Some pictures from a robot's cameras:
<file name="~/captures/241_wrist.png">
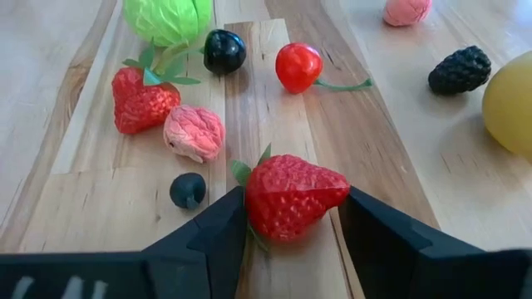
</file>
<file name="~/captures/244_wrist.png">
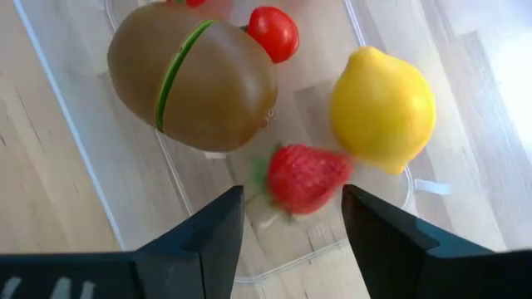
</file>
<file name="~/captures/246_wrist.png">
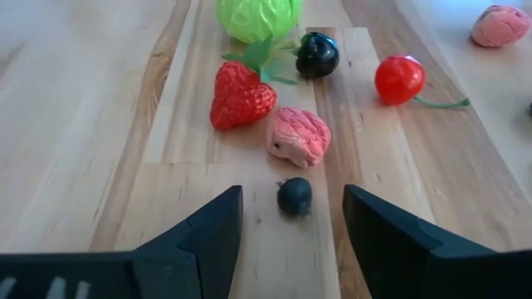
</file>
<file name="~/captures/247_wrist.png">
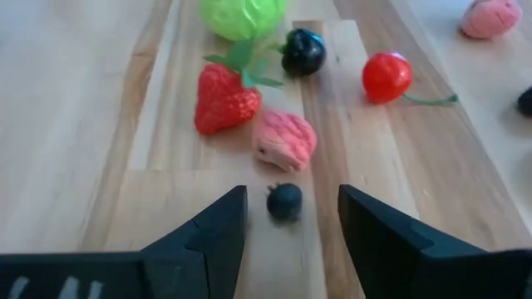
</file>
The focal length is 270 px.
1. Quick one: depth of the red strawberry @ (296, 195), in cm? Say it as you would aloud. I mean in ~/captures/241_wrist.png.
nine centimetres
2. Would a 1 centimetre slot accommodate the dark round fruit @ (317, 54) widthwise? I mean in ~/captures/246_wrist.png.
no
